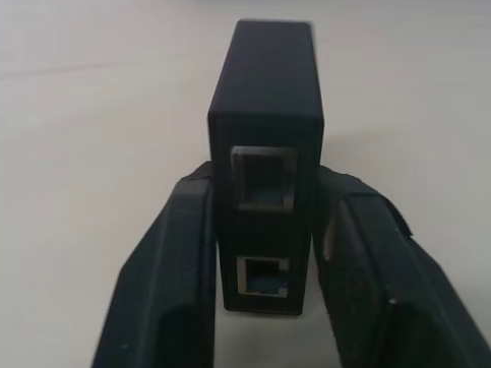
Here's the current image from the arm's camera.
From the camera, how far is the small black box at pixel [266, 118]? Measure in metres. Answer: Approx. 0.070 m.
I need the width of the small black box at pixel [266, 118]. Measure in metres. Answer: Approx. 0.019 m.
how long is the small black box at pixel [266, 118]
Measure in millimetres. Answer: Approx. 71 mm.
